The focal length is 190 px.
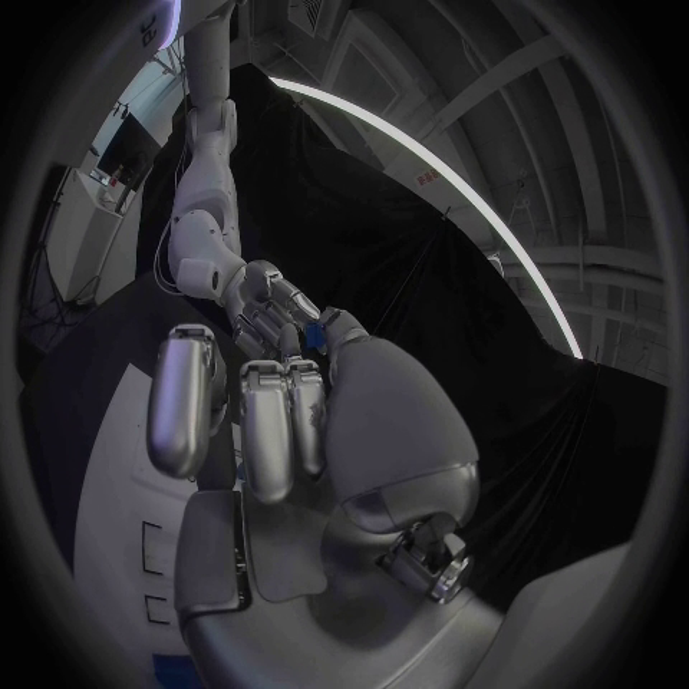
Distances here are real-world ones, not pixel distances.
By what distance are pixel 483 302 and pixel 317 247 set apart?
879 millimetres

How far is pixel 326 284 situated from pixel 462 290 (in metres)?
0.688

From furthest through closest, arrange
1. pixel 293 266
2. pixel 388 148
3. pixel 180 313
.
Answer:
pixel 388 148 > pixel 293 266 > pixel 180 313

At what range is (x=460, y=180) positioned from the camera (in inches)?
42.96

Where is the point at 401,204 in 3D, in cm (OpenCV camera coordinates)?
(32.2, -58.2, 88.0)

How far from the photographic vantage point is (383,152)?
7.019 ft

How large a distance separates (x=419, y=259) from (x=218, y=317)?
2.928ft

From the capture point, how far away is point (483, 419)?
2.490 feet

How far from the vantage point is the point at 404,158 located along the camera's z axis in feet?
6.543

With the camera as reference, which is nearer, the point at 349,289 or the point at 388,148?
the point at 349,289

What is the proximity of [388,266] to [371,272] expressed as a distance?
0.086m

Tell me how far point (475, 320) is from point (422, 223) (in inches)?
19.16

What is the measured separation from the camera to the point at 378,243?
821 millimetres

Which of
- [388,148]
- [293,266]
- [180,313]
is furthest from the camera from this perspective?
[388,148]

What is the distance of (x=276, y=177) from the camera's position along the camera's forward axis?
82.1cm

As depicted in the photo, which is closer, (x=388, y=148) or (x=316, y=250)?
(x=316, y=250)

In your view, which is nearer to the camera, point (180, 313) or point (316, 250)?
point (180, 313)

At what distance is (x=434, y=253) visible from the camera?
86.6cm

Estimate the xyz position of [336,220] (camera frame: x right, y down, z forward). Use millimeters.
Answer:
(-13, -453, 816)

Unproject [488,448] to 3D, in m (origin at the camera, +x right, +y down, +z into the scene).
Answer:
(0.737, 0.414, 0.734)

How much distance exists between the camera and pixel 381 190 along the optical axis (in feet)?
2.899

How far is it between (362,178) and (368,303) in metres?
0.590

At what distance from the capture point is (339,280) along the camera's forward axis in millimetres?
778
